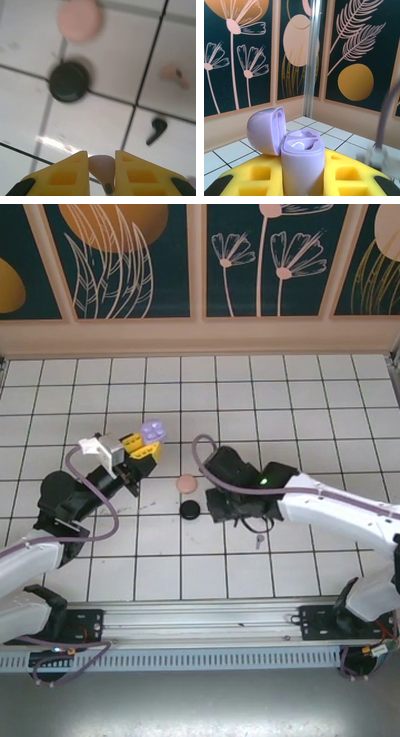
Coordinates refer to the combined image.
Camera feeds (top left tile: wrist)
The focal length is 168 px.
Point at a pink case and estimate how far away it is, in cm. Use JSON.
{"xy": [79, 18], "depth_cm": 17.5}
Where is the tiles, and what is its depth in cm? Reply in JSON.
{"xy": [13, 135], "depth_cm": 21.8}
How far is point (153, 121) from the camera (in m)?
0.181
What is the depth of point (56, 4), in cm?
19.9
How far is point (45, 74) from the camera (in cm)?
20.5
